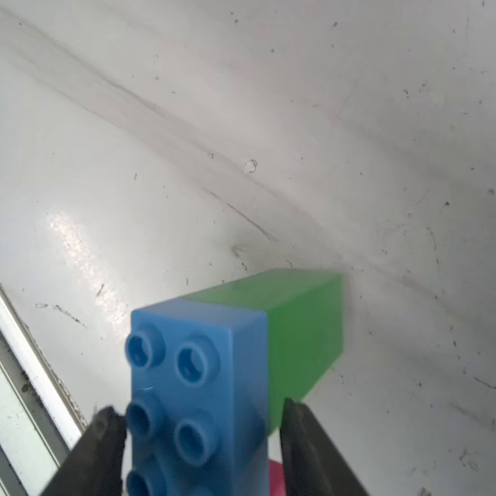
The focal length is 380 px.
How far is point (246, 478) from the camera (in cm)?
8.7
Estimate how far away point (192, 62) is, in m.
0.193
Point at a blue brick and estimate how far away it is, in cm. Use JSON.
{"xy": [195, 345], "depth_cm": 8.4}
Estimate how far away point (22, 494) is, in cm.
18.7
